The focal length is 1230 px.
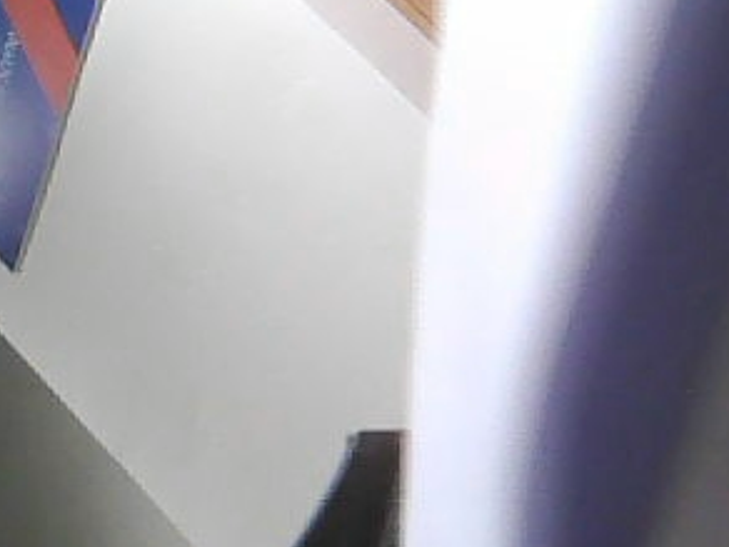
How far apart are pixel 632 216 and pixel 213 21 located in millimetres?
1291

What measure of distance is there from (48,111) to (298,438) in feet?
1.757

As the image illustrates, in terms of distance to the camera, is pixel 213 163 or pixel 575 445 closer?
pixel 575 445

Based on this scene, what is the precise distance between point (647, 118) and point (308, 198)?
127.8cm

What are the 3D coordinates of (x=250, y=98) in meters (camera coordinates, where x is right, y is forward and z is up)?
(-0.127, 1.380, 0.196)

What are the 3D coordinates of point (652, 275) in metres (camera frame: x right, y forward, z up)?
(0.030, 0.126, 0.000)

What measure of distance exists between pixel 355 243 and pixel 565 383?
1.264m

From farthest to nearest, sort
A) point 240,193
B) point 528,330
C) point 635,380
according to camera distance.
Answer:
point 240,193
point 635,380
point 528,330

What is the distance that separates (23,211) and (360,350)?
1.970ft

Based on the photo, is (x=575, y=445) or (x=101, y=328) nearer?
(x=575, y=445)

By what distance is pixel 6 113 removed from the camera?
169.5cm

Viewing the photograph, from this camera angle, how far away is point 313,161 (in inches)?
53.50

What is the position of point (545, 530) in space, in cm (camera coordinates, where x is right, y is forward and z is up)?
(1.4, 9.6, -2.0)

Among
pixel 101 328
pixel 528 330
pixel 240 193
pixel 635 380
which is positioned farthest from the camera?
pixel 101 328

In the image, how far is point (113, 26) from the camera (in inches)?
58.10

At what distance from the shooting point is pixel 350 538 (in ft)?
0.312

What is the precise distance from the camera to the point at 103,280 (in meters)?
1.724

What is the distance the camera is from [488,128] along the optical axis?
102 millimetres

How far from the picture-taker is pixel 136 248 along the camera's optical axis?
1639mm

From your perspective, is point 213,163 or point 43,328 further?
point 43,328

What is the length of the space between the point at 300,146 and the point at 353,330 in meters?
0.228

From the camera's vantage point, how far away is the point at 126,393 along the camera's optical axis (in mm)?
1806

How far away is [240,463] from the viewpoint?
1.694m
